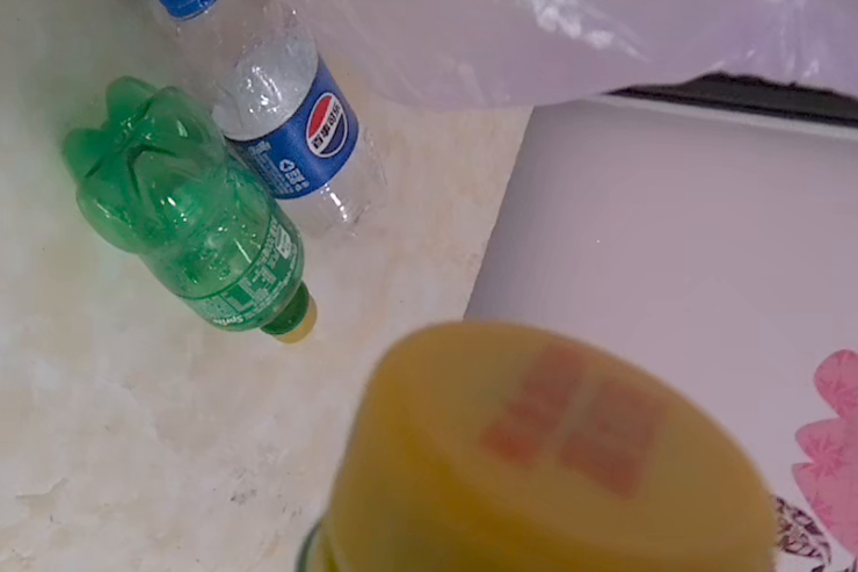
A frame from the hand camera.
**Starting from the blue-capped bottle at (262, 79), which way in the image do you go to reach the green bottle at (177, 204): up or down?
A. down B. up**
A

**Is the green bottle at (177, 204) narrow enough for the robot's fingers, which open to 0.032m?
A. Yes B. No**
B

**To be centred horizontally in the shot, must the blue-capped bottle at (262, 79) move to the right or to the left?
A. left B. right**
B

